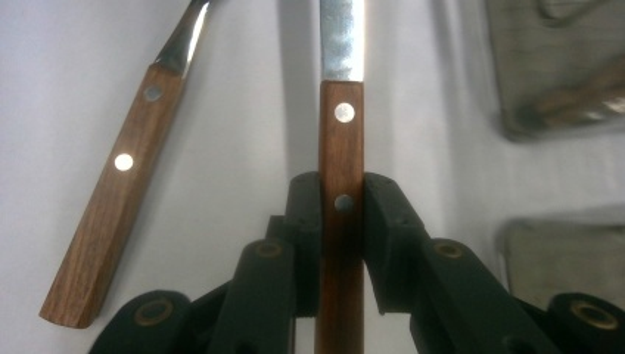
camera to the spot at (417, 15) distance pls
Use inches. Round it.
I'd estimate 6 in.
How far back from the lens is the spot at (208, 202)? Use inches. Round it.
It's 5 in away.
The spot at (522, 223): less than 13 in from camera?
yes
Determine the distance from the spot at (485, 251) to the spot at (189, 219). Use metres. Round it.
My estimate is 0.12 m.
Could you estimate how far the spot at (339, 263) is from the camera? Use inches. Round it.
Close to 3 in.
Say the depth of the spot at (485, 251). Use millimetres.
About 137 mm from the camera.
